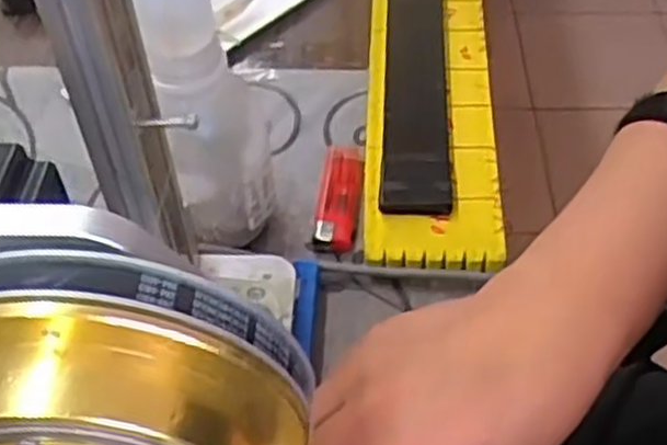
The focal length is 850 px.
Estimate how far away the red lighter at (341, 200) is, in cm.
49.8
